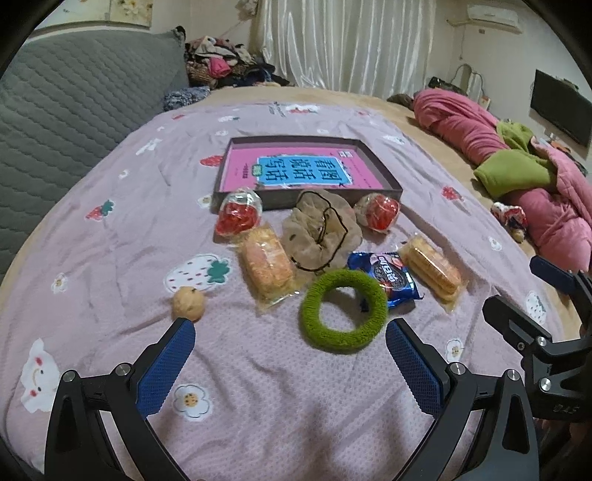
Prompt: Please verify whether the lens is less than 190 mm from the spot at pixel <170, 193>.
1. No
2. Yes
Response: 1

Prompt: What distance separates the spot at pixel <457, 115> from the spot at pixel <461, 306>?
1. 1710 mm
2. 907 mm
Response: 2

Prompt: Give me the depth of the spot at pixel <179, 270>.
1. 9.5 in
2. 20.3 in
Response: 1

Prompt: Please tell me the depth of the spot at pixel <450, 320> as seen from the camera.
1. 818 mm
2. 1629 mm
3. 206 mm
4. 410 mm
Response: 3

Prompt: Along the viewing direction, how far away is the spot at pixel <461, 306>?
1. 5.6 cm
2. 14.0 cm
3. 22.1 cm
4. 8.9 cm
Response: 3

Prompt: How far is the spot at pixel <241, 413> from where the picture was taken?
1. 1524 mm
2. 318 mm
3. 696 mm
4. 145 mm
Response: 4

